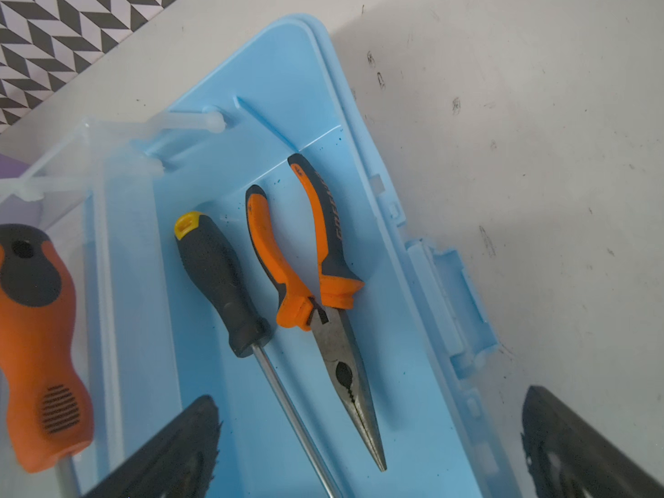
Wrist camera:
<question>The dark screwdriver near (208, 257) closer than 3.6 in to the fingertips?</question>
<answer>No</answer>
